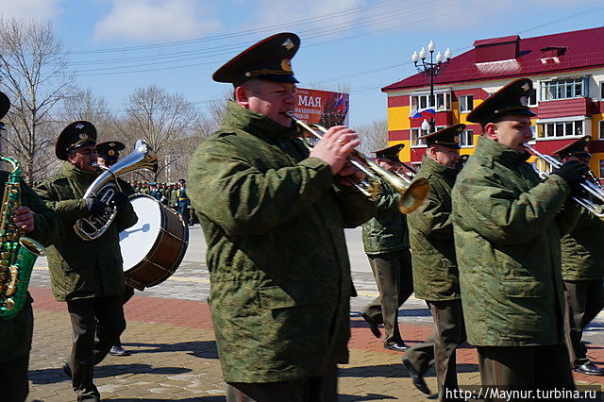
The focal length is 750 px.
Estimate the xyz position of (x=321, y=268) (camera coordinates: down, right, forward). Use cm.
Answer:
(30, 9, 335)

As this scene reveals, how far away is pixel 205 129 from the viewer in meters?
79.5

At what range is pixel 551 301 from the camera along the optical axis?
4395 millimetres

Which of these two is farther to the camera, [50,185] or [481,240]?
[50,185]

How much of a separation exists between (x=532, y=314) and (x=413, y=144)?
54.2 m

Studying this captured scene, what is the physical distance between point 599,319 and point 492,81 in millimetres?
47447

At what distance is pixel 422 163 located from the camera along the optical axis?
266 inches

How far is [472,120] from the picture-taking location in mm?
4992

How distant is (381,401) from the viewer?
244 inches

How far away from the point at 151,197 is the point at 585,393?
197 inches

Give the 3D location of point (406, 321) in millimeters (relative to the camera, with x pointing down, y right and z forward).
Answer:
(1554, 1347, 9625)

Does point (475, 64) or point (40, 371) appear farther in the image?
point (475, 64)

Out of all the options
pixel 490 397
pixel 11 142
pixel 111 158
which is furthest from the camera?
pixel 11 142

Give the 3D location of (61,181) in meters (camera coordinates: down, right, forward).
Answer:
(-0.18, -2.19, 6.78)

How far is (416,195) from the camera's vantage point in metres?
3.41

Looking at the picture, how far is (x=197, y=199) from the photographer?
10.8 ft

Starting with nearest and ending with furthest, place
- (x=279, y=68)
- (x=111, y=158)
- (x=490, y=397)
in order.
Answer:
1. (x=279, y=68)
2. (x=490, y=397)
3. (x=111, y=158)

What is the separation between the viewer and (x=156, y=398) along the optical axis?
6.39 m

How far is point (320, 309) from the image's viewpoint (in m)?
3.33

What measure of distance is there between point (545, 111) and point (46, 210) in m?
51.6

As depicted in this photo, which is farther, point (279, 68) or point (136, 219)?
point (136, 219)

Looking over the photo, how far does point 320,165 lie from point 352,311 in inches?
288

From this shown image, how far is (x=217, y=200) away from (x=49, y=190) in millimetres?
4004
